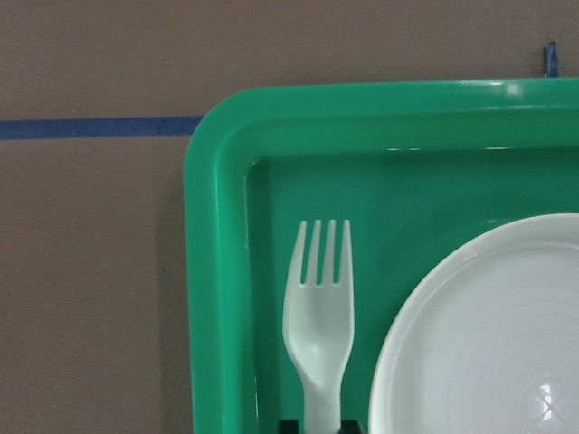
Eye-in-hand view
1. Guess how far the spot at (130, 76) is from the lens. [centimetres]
approximately 21.0 centimetres
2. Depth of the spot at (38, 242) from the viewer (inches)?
approximately 8.0 inches
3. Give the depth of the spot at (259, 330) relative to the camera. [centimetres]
approximately 20.2 centimetres
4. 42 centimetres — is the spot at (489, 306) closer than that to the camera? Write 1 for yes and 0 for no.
1
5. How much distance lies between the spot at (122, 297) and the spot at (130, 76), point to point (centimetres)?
approximately 11.0 centimetres
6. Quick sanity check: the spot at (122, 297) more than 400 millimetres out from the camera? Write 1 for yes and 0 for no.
0
